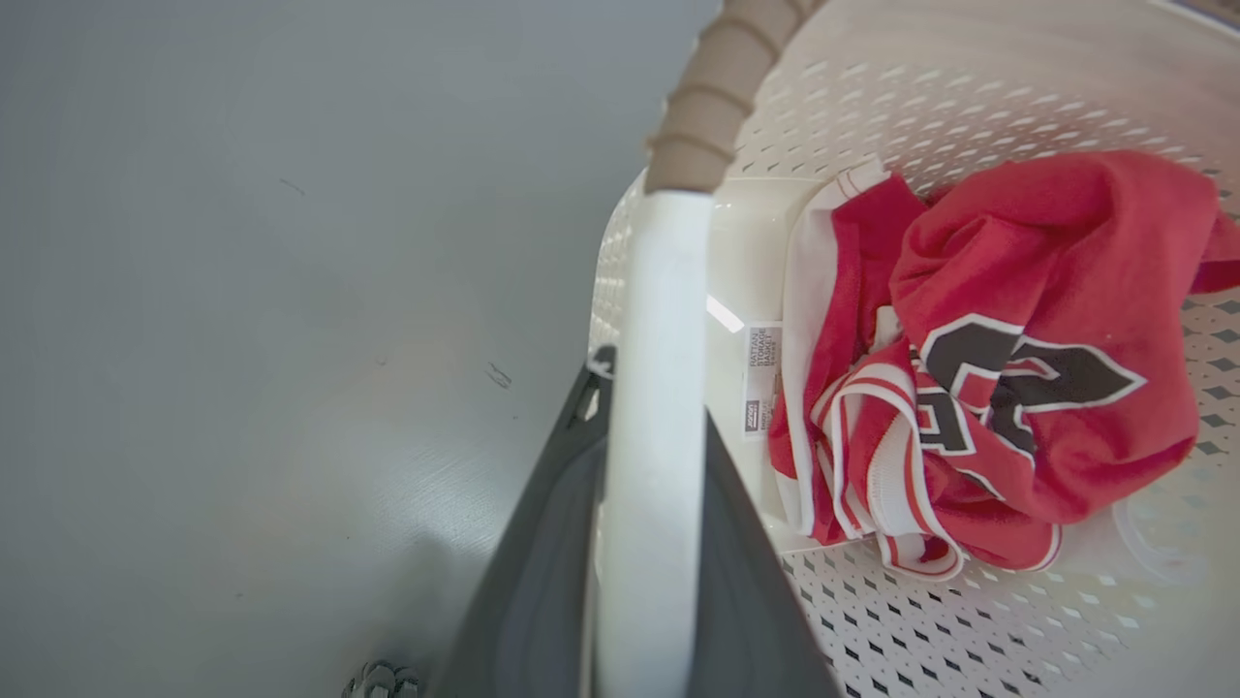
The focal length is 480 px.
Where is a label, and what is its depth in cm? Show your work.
Position in the image: (763, 333)
Edges: (758, 440), (764, 323)
Apparent size = sqrt((764 - 758)**2 + (440 - 323)**2) = 117 px
Physical size ~ 5.2 cm
Distance = focal length * physical size / apparent size = 480 * 5.2 / 117 = 21.3 cm
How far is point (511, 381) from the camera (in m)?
0.206
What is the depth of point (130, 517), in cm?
18.2
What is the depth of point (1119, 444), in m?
0.146
